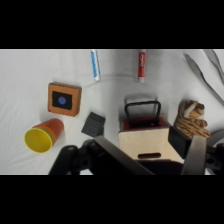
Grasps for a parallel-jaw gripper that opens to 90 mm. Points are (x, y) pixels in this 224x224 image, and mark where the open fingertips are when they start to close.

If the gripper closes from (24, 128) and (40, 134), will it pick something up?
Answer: Yes

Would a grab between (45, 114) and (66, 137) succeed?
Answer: No

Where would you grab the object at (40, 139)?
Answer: [[32, 125], [54, 146]]

